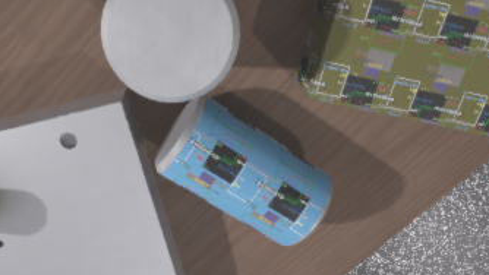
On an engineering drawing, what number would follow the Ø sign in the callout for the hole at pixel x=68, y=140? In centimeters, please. 1.3
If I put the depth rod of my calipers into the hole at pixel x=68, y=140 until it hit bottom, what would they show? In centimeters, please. 0.8
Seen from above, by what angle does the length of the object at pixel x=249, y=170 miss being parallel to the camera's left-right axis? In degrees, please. 36
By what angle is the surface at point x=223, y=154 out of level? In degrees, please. 22
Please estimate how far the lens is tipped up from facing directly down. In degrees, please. 20
